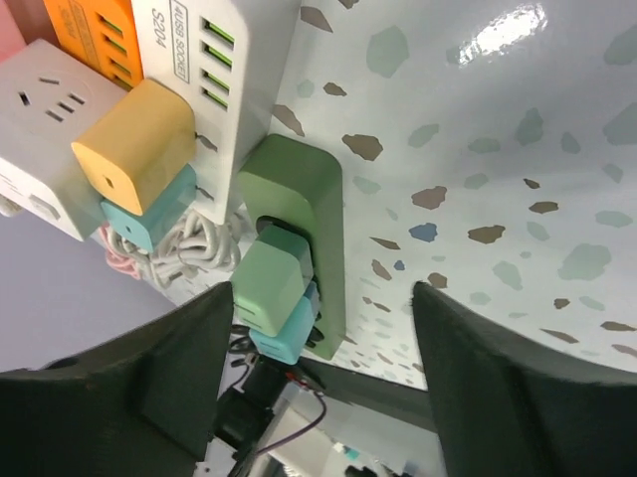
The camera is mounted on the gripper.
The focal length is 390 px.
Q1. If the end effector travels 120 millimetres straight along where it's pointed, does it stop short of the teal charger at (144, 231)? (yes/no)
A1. No

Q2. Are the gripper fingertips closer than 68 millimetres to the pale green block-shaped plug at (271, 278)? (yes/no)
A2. Yes

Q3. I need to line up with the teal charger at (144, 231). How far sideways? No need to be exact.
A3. Looks like 9 centimetres to the left.

